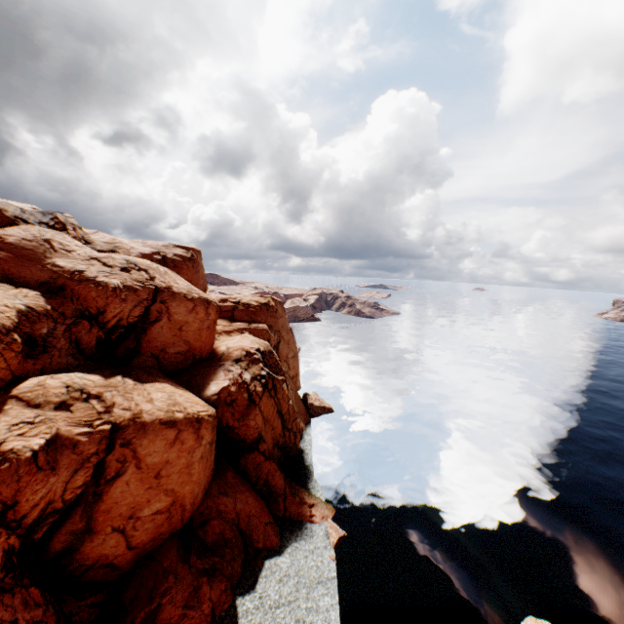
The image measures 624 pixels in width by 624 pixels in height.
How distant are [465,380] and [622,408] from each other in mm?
28391

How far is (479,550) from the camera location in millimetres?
30109

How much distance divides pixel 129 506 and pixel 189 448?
524 centimetres

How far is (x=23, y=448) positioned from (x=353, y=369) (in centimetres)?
6747

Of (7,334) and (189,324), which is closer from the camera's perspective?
(7,334)

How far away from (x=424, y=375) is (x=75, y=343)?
2761 inches

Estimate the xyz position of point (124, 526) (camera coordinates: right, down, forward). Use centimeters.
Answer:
(-1335, 1522, 2219)

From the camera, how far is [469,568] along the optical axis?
92.6 ft

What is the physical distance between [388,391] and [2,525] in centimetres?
5969

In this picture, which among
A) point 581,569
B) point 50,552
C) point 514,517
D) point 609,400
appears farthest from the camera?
point 609,400

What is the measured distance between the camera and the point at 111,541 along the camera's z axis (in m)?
21.8

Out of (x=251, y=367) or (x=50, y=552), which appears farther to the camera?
(x=251, y=367)

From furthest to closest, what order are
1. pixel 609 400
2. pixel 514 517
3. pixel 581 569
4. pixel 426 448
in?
pixel 609 400 → pixel 426 448 → pixel 514 517 → pixel 581 569

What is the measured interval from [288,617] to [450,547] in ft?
55.7

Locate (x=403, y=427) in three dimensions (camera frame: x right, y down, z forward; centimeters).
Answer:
(1522, 1929, 5209)

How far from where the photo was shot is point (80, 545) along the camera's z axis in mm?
20859

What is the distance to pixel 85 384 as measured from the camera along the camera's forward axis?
22.8 metres

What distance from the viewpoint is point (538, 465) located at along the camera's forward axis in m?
43.4

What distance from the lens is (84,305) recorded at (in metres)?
28.1

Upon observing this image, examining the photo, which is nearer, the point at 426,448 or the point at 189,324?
the point at 189,324

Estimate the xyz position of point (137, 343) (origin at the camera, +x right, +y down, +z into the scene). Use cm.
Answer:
(-1823, 332, 3269)

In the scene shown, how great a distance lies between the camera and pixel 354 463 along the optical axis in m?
42.3

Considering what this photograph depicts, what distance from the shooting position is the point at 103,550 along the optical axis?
851 inches
